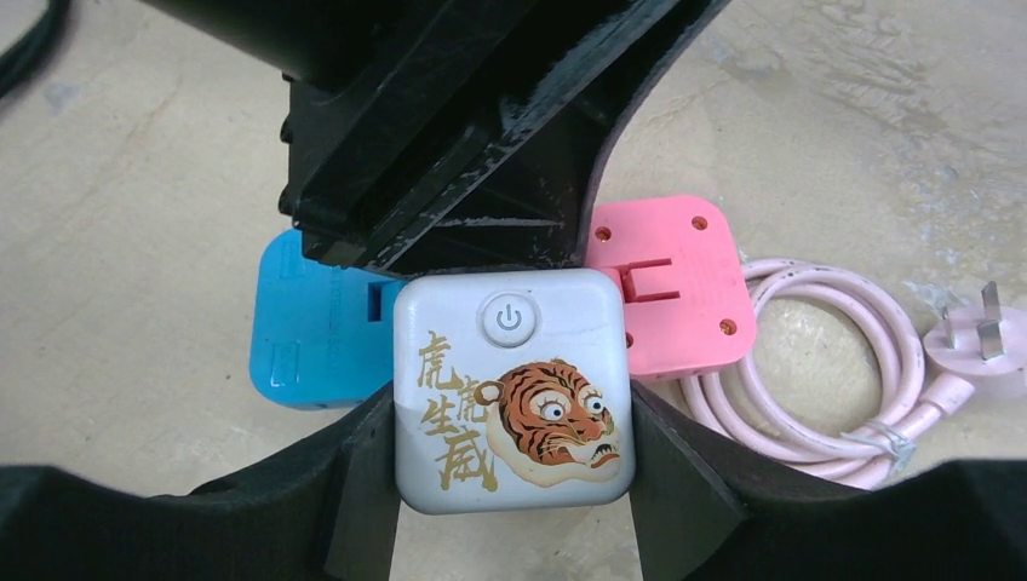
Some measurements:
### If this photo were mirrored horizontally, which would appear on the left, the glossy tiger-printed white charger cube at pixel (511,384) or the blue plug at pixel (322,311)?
the glossy tiger-printed white charger cube

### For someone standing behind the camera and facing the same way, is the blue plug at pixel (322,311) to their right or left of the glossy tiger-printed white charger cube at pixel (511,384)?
left

